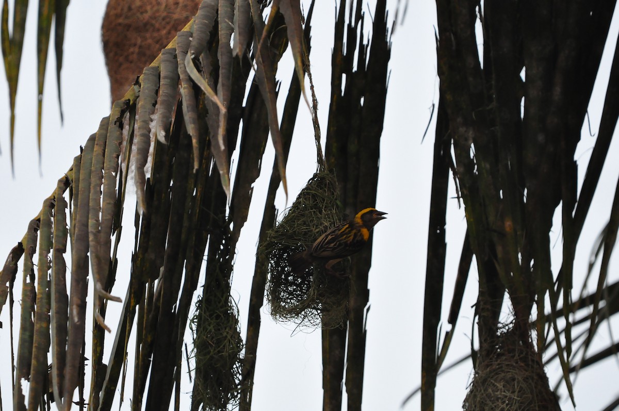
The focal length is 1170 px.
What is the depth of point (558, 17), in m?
1.22
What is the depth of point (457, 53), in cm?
135.5
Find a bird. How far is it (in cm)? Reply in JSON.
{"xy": [338, 242], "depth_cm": 149.2}
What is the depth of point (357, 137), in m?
1.55
